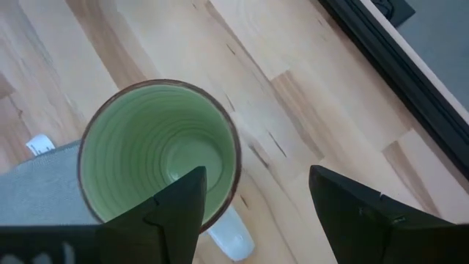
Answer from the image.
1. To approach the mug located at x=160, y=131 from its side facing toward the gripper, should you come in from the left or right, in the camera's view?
right
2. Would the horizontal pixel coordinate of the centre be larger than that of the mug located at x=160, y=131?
yes
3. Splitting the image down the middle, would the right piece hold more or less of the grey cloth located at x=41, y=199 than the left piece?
less
